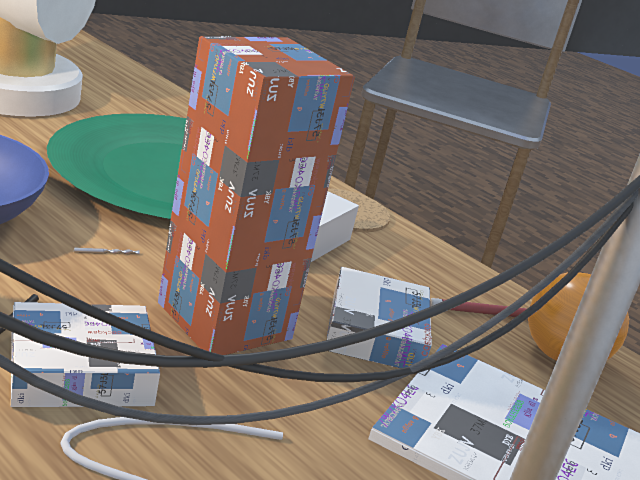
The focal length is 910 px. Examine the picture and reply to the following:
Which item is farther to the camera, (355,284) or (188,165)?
(355,284)

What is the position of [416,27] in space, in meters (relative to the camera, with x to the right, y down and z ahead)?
(0.259, -0.571, 2.449)

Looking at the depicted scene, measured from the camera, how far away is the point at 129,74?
112.4 cm

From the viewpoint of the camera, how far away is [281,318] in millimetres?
656

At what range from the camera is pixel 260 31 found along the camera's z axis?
13.838 ft

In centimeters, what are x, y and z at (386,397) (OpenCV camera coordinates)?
(4.6, 11.0, 63.6)

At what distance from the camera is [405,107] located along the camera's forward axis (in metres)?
2.138

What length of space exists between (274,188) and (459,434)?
202 millimetres

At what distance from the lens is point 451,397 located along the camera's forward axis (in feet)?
2.090

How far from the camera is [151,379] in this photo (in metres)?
0.563

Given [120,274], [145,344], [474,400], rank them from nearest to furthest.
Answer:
[145,344] → [474,400] → [120,274]

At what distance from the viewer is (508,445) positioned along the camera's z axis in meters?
0.602

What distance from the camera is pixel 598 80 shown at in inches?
189.17

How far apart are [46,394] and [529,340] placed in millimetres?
394

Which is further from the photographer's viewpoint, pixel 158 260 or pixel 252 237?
pixel 158 260

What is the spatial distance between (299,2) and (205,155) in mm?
3878

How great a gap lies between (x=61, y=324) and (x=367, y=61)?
12.112 feet
